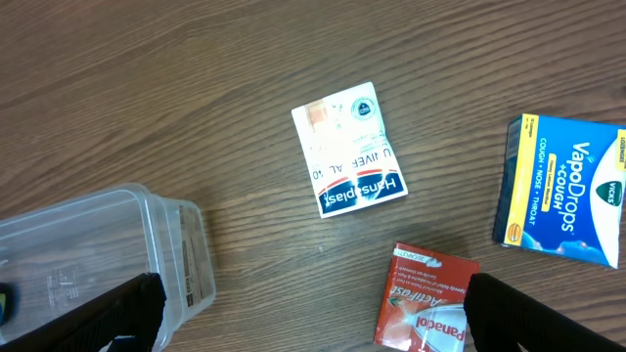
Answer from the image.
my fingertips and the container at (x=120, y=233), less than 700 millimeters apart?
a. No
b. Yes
b

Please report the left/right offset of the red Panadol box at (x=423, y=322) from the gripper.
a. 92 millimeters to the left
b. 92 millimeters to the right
b

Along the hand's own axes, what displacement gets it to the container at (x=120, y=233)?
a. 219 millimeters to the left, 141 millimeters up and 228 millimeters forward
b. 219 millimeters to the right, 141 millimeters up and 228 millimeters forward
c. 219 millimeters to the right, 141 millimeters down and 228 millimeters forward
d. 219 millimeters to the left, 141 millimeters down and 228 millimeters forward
d

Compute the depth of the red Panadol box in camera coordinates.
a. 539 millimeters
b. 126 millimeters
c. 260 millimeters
c

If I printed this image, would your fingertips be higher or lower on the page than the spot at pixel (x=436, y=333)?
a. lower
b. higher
b

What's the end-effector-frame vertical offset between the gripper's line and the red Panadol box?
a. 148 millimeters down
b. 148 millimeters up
a

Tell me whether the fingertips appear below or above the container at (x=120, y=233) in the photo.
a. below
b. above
a

